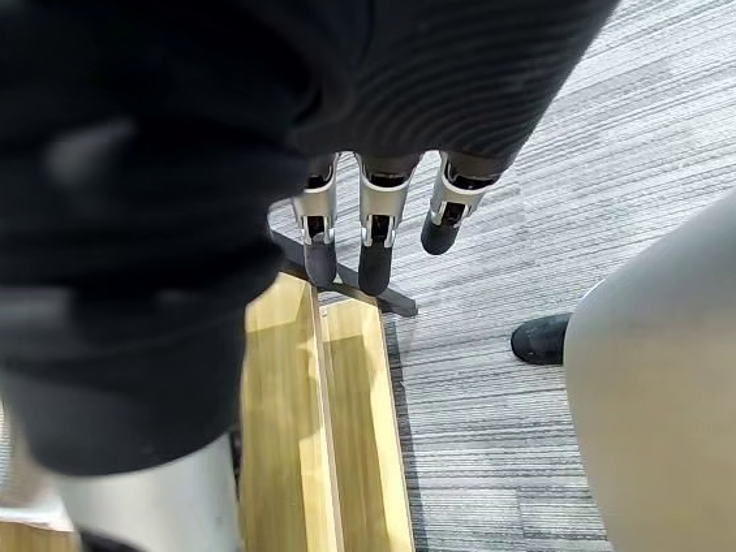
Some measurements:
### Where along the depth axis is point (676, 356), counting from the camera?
Maybe 5.1 inches.

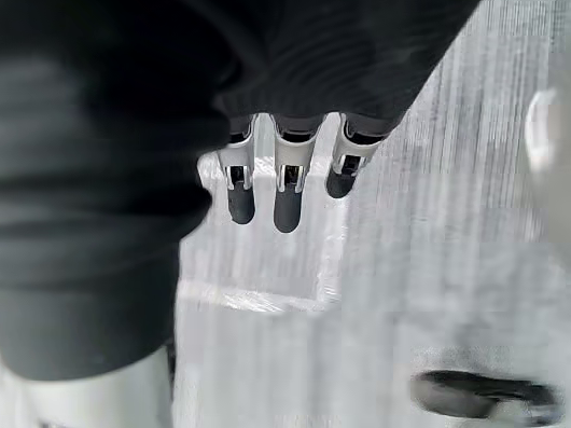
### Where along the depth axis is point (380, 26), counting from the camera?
Maybe 2.6 inches.

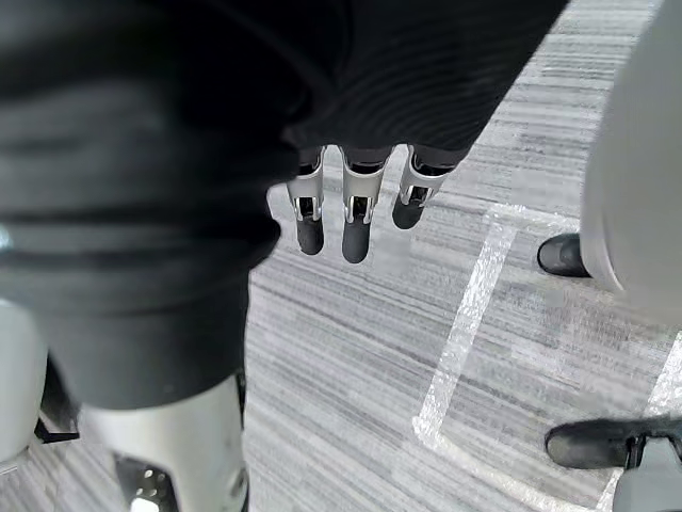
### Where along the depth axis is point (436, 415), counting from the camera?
Maybe 22.2 inches.

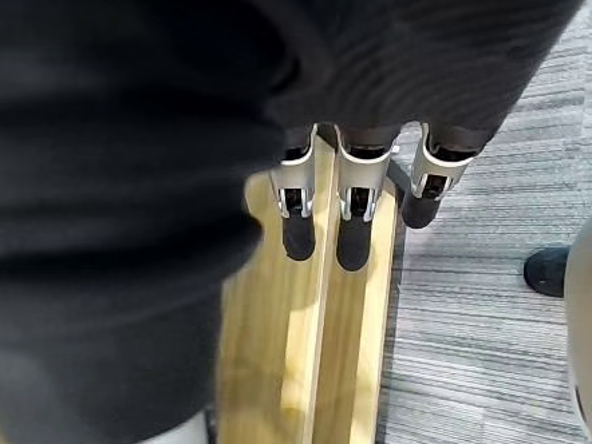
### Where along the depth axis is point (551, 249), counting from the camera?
Maybe 19.0 inches.

